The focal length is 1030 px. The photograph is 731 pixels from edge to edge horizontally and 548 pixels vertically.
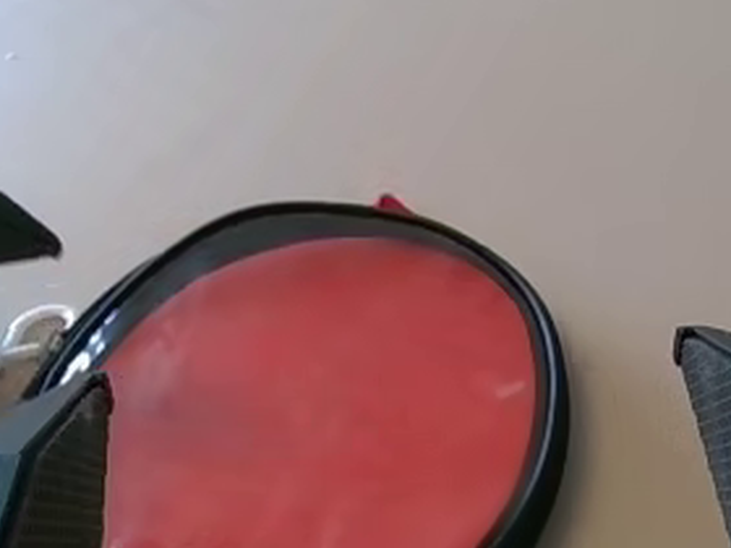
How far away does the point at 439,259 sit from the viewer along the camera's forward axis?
336mm

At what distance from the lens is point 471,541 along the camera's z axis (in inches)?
10.13

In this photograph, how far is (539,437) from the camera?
277 millimetres

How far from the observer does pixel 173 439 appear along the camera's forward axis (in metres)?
0.298

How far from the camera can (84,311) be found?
35.2 centimetres

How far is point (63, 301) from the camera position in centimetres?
35.7

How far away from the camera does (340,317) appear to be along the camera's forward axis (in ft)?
1.059

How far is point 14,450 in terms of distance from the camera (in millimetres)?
105

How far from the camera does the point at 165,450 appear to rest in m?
0.295
